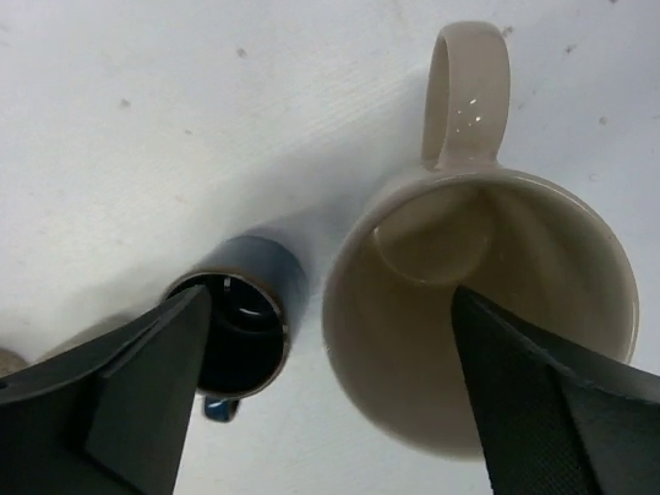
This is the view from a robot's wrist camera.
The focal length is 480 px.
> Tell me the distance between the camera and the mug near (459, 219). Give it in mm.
271
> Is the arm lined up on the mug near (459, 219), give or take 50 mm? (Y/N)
N
